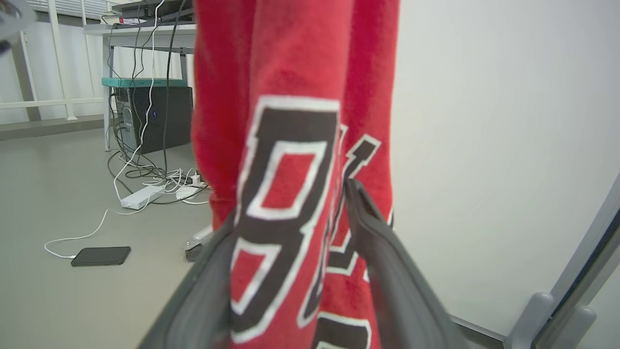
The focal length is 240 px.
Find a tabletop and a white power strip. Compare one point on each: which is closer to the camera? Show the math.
Tabletop: pixel (140, 30), depth ≈ 98.6 cm
White power strip: pixel (140, 196), depth ≈ 114.9 cm
Depths: 98.6 < 114.9
Closer: tabletop
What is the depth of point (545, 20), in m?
0.387
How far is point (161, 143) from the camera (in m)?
1.809
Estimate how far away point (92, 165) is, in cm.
147.1
